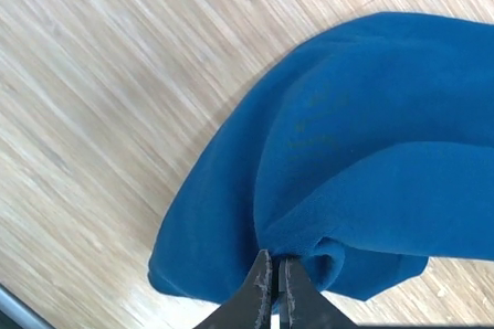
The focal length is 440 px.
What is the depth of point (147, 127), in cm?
28.3
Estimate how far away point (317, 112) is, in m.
0.287
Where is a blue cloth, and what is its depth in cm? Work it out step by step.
Pixel: (409, 137)
Endpoints: (394, 283), (407, 13)
Size in pixels = sqrt((407 - 394)^2 + (283 - 13)^2) = 270 px
Real size: about 20.2 cm
Depth = focal length * real size / size in pixels = 440 * 20.2 / 270 = 32.9 cm
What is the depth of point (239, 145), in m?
0.274
